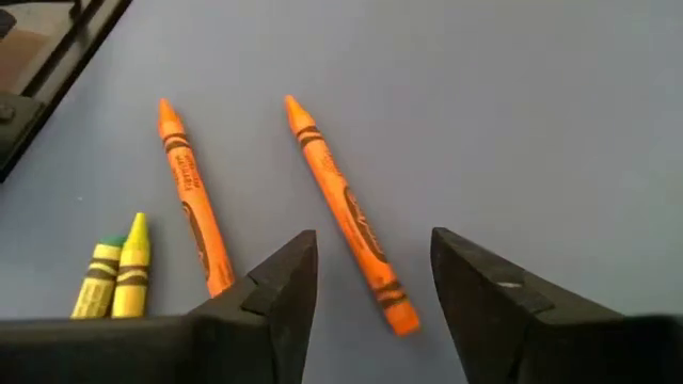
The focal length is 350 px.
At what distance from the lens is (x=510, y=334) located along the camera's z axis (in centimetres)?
6.4

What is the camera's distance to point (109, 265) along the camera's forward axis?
11.4cm

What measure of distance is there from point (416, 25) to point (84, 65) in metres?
0.144

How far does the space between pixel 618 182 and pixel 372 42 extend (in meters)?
0.108

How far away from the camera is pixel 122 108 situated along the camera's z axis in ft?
0.455

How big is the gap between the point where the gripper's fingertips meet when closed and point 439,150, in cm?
4.7

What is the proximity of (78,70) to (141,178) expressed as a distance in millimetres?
63

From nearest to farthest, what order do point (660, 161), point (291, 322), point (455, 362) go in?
point (291, 322)
point (455, 362)
point (660, 161)

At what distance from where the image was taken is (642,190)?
12.3cm

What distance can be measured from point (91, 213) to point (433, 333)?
4.94 inches

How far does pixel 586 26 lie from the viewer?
0.486 ft

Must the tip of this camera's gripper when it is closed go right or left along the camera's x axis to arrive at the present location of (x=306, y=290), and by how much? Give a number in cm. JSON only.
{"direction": "left", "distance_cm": 1.9}

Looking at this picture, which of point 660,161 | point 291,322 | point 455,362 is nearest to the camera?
point 291,322

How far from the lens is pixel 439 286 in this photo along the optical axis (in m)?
0.097

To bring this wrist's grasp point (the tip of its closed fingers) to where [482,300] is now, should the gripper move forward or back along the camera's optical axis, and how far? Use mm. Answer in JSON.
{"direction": "back", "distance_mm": 36}

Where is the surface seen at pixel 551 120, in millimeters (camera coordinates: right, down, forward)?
(82, -27, 133)

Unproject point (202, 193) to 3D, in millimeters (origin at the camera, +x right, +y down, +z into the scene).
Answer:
(-48, 1, 121)

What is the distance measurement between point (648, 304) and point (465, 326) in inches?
2.94

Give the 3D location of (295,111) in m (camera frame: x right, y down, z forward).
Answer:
(-0.017, -0.030, 0.131)

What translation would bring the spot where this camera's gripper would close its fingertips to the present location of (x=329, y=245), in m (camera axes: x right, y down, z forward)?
(-0.014, 0.000, 0.009)

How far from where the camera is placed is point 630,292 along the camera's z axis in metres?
0.112

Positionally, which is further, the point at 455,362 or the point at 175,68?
the point at 175,68

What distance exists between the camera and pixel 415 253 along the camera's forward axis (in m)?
0.117

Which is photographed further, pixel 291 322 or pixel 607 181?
pixel 607 181

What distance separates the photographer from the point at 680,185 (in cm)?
12.4

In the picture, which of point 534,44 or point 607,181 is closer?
point 607,181

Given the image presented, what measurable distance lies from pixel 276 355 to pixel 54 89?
0.148 m
